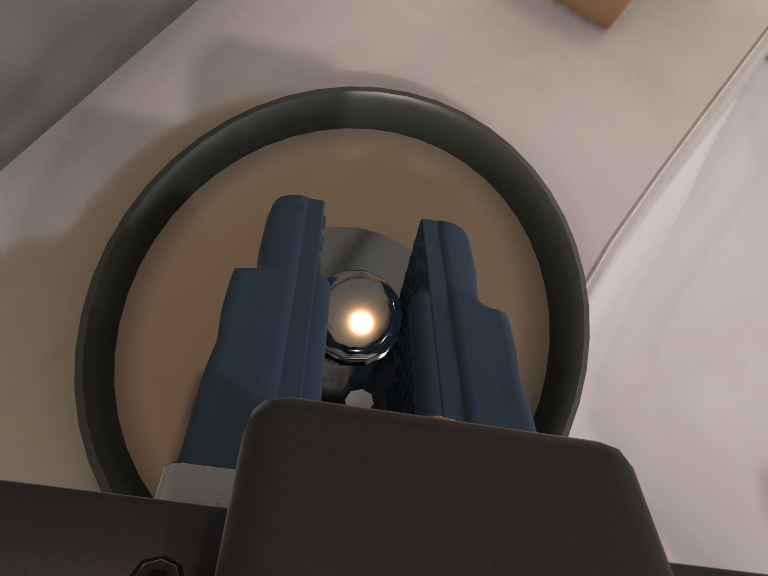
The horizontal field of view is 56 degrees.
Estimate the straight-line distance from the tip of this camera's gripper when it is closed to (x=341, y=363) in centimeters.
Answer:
2.3

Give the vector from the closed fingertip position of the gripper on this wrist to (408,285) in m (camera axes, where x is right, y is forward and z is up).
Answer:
(0.010, -0.009, -0.005)

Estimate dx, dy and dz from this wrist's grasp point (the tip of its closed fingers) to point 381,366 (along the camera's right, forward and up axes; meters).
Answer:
(0.004, 0.007, -0.023)

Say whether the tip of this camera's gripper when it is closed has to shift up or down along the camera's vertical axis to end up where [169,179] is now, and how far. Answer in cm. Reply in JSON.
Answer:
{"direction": "up", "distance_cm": 2.1}

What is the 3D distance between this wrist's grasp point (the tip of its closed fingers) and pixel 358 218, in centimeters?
3.8

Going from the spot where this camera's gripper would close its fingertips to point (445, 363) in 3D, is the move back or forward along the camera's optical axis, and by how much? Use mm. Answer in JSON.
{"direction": "back", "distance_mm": 44}

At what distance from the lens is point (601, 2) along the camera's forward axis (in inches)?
8.58

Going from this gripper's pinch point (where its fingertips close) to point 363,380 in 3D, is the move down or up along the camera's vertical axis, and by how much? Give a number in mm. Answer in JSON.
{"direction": "down", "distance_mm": 26}

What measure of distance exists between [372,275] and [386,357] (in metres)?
0.024

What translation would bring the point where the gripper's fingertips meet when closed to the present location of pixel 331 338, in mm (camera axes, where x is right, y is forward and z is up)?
(-6, -12, -16)

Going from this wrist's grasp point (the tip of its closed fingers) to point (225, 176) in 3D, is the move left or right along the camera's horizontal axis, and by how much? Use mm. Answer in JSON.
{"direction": "left", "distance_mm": 36}

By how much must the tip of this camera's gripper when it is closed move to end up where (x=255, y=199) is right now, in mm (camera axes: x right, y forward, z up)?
(-29, 32, 18)

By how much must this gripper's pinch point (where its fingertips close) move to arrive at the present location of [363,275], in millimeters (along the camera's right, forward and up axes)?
(1, -8, -3)

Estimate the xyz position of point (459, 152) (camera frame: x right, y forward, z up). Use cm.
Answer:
(2.1, 19.8, 3.7)

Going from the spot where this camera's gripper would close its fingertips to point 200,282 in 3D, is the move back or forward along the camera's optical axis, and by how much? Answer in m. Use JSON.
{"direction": "forward", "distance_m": 0.025}

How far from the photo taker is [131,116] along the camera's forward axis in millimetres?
195

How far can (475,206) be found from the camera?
20.0cm

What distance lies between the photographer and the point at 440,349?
11.6 cm

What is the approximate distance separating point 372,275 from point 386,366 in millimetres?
25

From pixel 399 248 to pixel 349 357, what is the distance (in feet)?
0.128
